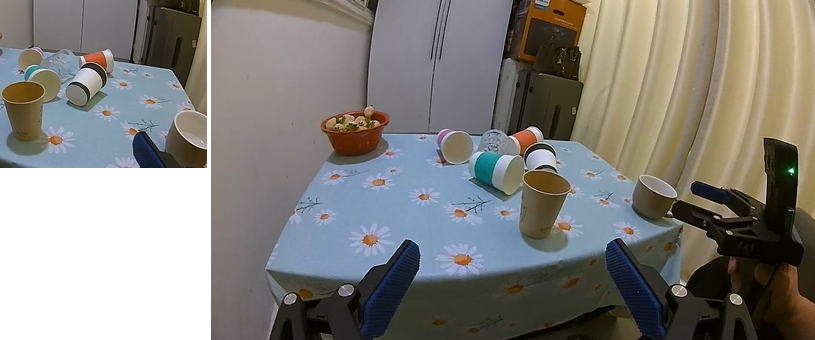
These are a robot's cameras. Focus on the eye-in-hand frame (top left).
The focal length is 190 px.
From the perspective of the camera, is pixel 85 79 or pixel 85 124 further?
pixel 85 79

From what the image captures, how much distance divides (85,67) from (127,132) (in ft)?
0.60

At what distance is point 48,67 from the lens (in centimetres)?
45.6

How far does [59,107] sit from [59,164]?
15.5cm

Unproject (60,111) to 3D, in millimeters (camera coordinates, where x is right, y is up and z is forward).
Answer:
(-89, -58, 377)

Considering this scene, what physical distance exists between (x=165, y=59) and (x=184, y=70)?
0.602 feet

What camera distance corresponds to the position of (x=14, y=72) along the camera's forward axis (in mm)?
502

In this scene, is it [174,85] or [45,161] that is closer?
[45,161]

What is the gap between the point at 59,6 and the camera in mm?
1635

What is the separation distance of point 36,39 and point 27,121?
171.7 centimetres

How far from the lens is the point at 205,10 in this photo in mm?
1101

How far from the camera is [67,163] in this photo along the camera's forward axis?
265 mm

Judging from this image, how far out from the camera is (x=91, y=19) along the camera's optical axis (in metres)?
1.69

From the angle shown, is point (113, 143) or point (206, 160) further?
point (113, 143)

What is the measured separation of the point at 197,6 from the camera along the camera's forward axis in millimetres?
1163

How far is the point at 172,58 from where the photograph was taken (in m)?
1.28

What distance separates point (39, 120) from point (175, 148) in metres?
0.23

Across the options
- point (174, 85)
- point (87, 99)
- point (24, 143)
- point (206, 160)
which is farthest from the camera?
point (174, 85)

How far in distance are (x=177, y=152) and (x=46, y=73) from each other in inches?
11.74

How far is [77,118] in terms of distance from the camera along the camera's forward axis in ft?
1.20

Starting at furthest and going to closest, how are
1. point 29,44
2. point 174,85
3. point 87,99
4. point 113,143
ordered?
point 29,44
point 174,85
point 87,99
point 113,143

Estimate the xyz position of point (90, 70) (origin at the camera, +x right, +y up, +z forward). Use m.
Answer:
(-0.030, 0.032, 0.423)

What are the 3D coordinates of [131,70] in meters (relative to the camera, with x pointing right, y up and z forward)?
(0.098, 0.046, 0.630)
